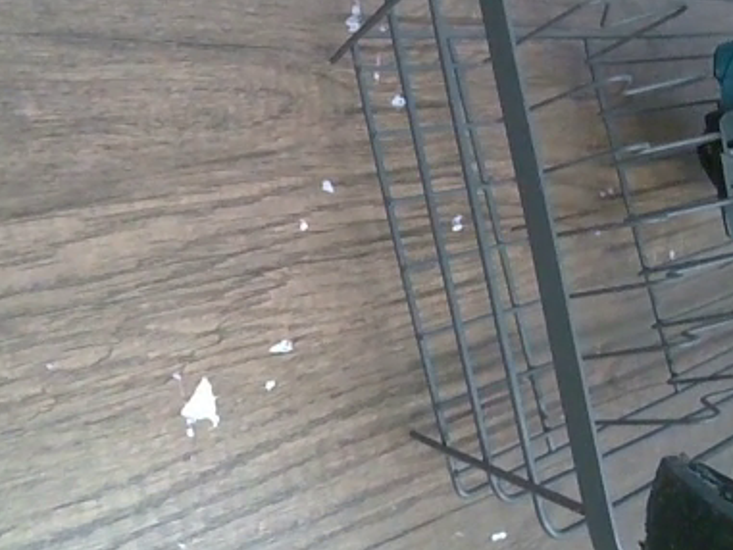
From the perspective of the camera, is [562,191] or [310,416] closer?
[310,416]

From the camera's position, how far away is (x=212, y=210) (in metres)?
0.302

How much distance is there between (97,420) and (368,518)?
0.417 feet

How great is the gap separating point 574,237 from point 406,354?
13.8 centimetres

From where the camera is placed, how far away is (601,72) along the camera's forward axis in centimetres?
46.6

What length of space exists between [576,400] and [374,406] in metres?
0.103

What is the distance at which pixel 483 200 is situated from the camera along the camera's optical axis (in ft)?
1.290

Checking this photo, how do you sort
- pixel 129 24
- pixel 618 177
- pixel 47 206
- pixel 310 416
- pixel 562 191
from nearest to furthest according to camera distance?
pixel 47 206 → pixel 129 24 → pixel 310 416 → pixel 562 191 → pixel 618 177

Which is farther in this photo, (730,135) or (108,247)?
(730,135)

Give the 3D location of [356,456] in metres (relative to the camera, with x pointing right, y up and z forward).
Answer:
(-0.005, -0.078, 0.330)

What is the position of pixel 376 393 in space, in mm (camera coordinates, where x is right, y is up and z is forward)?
(4, -52, 339)

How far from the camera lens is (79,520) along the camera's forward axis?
259 mm

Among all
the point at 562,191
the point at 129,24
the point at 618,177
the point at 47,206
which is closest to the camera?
the point at 47,206

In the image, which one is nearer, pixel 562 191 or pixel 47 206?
pixel 47 206

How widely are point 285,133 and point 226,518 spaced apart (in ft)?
0.528

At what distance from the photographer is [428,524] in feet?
1.142

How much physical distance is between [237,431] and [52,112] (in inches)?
5.57

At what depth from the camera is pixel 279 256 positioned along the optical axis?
0.319m

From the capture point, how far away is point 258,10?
32.7cm

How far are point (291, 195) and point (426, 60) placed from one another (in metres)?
0.112

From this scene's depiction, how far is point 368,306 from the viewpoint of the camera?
13.50 inches

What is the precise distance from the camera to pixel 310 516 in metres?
0.313

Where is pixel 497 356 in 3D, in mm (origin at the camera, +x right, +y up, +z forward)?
(64, -40, 386)
